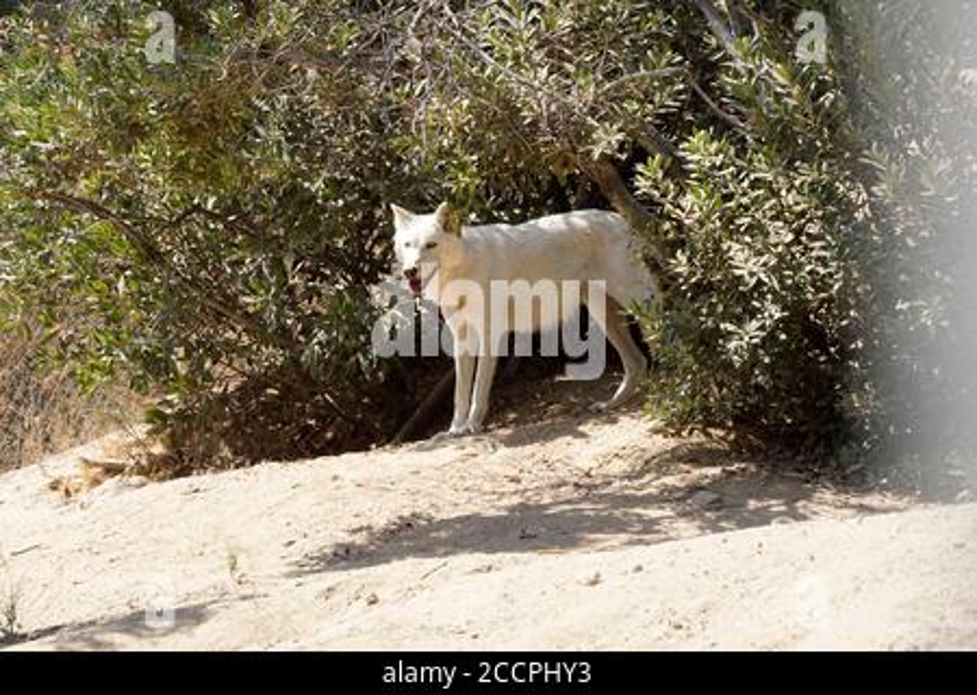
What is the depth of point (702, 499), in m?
13.99
